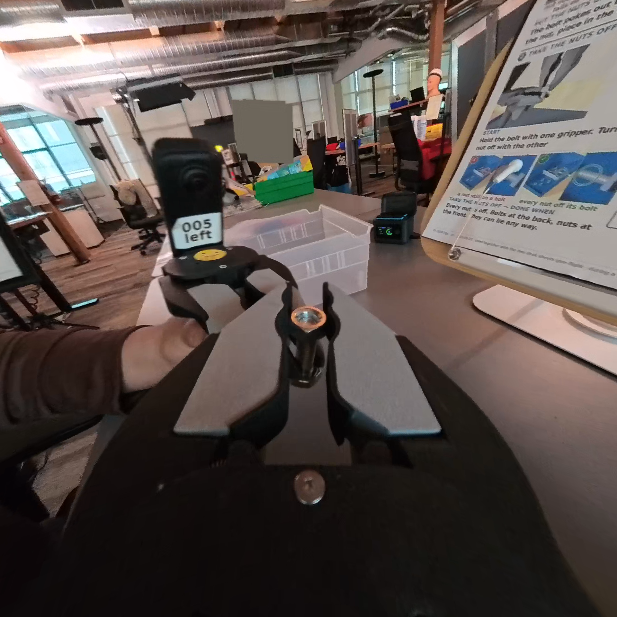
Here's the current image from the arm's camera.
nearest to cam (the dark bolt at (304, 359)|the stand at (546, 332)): the dark bolt
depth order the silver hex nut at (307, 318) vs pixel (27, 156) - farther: pixel (27, 156)
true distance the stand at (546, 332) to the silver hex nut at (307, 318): 29.2 centimetres
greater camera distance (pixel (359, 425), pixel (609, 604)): pixel (609, 604)
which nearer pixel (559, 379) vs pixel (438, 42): pixel (559, 379)
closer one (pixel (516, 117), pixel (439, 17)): pixel (516, 117)
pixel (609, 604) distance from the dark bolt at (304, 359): 19.0 centimetres
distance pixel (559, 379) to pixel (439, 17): 729.6 centimetres
